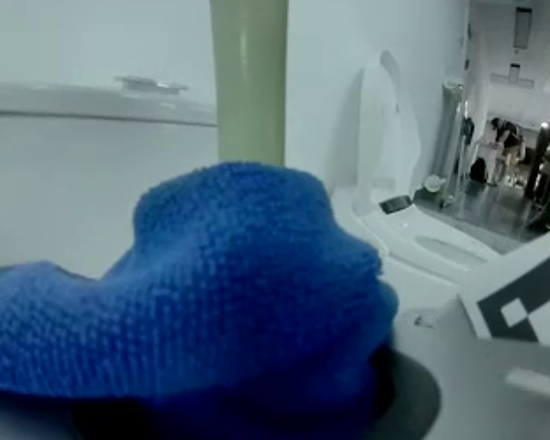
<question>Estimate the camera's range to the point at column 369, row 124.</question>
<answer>766 millimeters</answer>
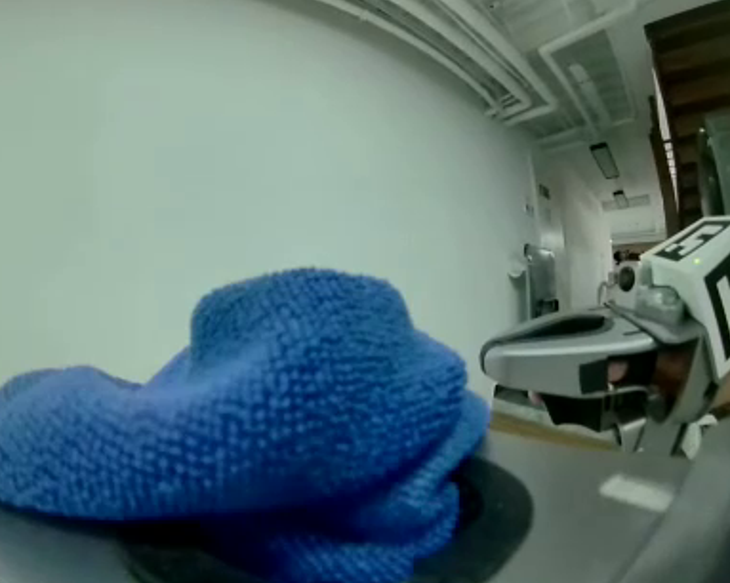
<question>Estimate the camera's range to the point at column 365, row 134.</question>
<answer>1332 millimeters</answer>
